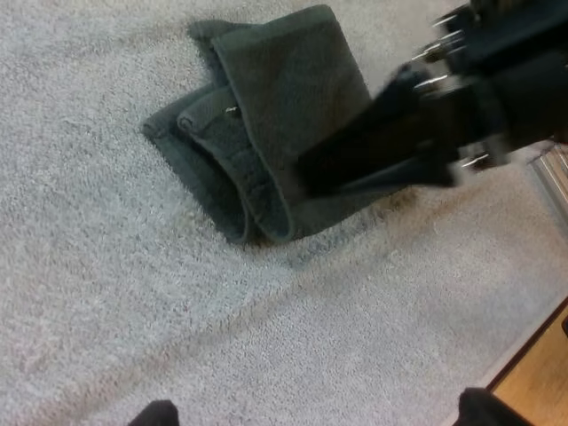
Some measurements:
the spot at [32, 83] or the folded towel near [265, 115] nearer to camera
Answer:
spot at [32, 83]
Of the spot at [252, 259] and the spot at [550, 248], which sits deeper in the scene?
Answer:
spot at [550, 248]
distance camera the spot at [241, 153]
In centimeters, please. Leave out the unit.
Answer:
34
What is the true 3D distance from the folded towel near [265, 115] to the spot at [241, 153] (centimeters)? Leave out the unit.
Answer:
3
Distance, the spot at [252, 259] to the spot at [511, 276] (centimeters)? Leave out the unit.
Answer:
25
